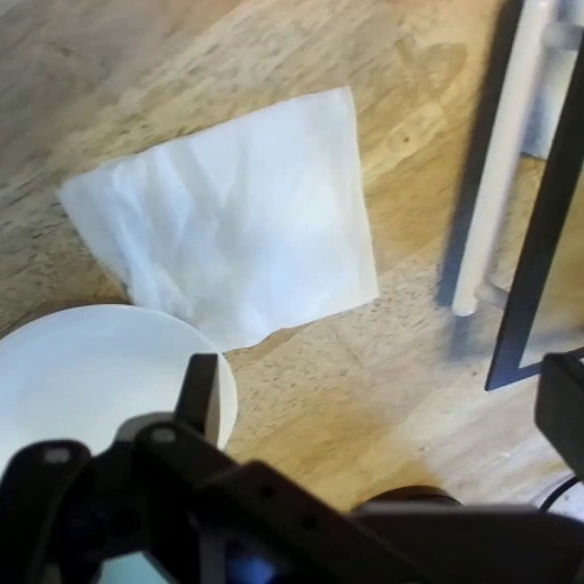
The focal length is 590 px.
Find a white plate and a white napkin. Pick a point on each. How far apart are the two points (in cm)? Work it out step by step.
White plate: pixel (83, 370), depth ≈ 36.2 cm
White napkin: pixel (220, 220), depth ≈ 33.7 cm
Gap in the image plane ≈ 12.3 cm
Depth gap = 36.2 - 33.7 = 2.5 cm
Total distance = √(gap in the image plane² + depth gap²) = √(12.3² + 2.5²) = 12.6 cm
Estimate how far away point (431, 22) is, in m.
0.325
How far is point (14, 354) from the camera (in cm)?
34.3
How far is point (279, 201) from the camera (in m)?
0.343
